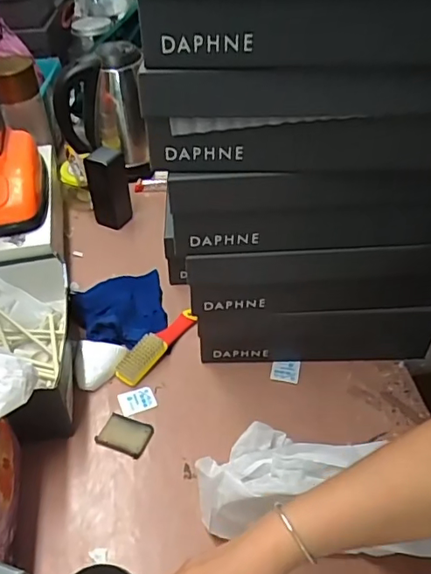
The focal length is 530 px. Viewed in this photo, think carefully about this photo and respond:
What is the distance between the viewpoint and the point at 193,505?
568mm

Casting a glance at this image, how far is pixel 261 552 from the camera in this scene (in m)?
0.396

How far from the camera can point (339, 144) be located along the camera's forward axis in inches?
19.88

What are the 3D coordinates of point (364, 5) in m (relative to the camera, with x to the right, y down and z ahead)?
(0.105, -0.200, 0.418)

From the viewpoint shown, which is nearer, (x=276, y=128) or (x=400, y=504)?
(x=400, y=504)

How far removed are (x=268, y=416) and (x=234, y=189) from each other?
0.963 feet

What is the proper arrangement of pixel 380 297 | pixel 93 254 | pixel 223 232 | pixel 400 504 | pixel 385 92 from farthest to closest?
pixel 93 254 > pixel 380 297 > pixel 223 232 > pixel 385 92 > pixel 400 504

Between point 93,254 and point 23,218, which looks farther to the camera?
point 93,254

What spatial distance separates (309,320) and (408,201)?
7.23 inches

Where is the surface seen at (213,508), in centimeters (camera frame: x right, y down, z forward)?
(-0.1, 22.2, 51.2)

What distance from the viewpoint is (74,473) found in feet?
1.952

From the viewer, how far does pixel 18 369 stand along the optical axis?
519 millimetres

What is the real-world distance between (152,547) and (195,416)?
17.5 centimetres

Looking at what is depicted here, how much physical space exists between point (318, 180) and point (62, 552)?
1.504 ft

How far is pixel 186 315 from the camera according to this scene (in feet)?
2.500

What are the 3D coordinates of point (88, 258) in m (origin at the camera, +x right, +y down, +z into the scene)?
(-0.214, -0.048, 0.884)

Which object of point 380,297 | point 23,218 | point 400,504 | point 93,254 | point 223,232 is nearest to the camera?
point 400,504

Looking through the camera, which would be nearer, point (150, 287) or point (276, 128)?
point (276, 128)

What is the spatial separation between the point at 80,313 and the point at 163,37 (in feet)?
1.369

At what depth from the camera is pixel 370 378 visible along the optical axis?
27.58 inches

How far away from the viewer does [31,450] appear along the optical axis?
60.9 centimetres

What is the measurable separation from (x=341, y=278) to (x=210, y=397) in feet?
0.727

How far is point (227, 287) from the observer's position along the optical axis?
2.035 ft
